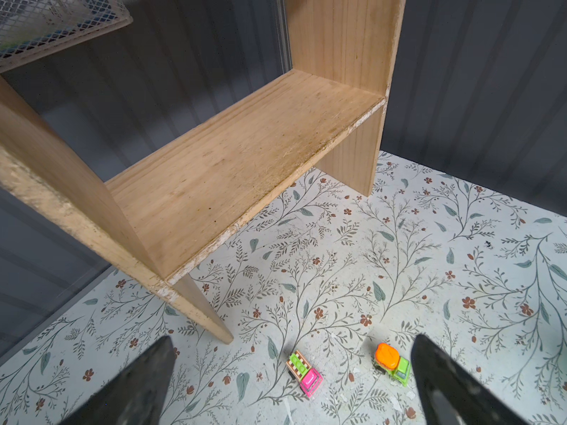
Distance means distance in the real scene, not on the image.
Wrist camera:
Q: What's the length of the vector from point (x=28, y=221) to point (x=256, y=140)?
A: My estimate is 40.7 cm.
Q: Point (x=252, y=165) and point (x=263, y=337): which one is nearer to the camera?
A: Looks like point (x=252, y=165).
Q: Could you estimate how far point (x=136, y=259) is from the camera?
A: Somewhere near 20.0 cm.
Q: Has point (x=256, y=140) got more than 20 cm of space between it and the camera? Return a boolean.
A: true
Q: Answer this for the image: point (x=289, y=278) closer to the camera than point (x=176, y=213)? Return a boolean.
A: false
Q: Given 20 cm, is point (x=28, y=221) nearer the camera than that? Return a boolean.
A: false
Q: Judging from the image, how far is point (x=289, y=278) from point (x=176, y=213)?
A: My estimate is 23.9 cm.
